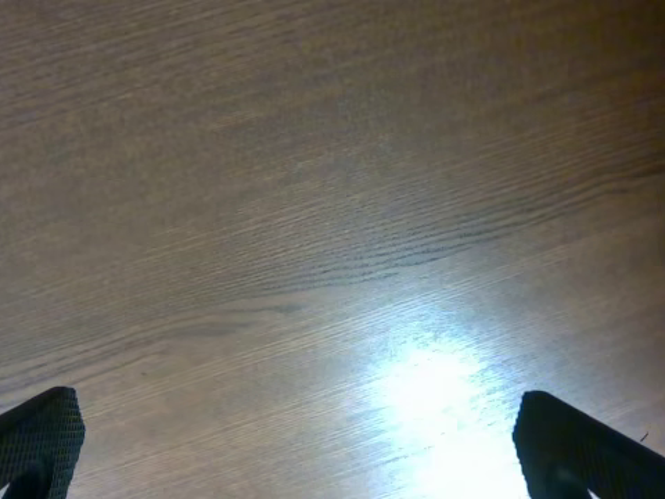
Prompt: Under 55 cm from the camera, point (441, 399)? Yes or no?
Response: Yes.

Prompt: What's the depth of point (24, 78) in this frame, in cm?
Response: 25.5

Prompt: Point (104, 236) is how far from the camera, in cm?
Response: 28.4

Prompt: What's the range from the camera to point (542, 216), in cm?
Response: 35.5

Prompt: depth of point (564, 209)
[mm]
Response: 358

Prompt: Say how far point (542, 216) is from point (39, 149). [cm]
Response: 35.5

